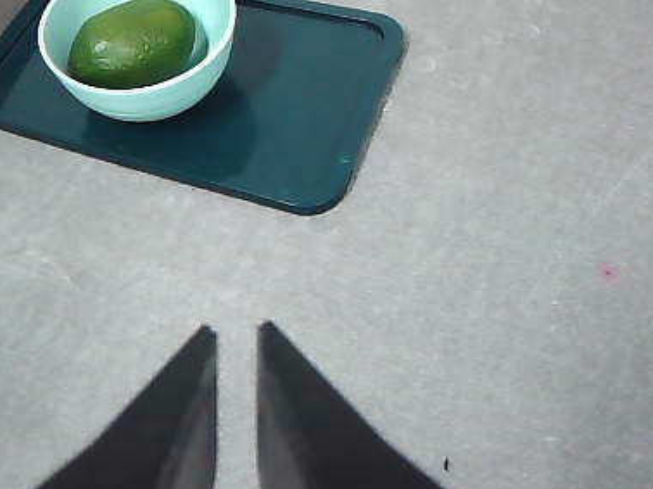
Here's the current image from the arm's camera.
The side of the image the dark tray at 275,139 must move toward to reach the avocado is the left.
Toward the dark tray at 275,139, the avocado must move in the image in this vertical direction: down.
